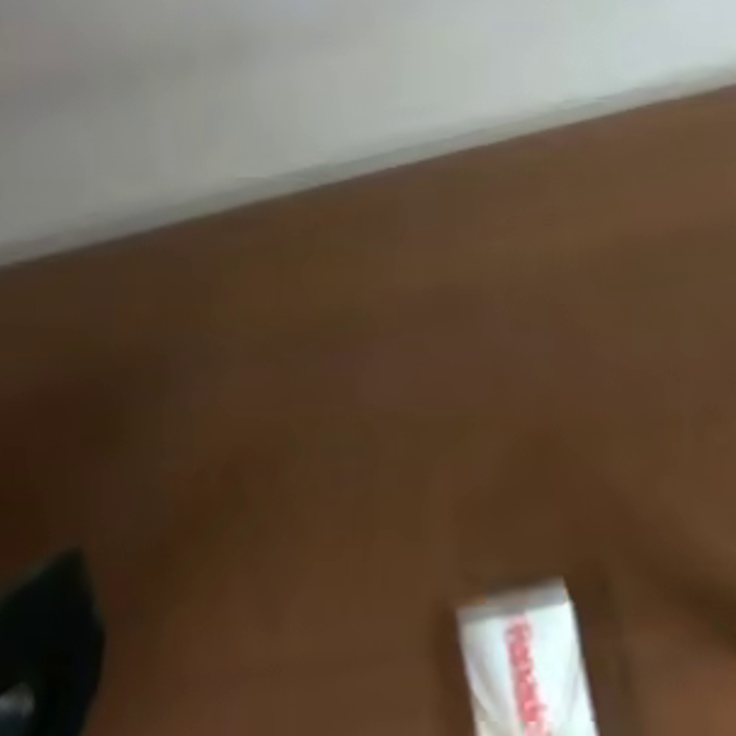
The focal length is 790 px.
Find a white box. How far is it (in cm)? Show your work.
Pixel: (523, 671)
Edges: (466, 679), (583, 658)
Size in pixels = sqrt((583 - 466)^2 + (679 - 658)^2) = 119 px
Actual size: about 5.0 cm
Depth = focal length * actual size / size in pixels = 790 * 5.0 / 119 = 33.2 cm
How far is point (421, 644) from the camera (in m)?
0.37
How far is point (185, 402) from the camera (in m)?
0.51
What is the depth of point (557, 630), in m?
0.33
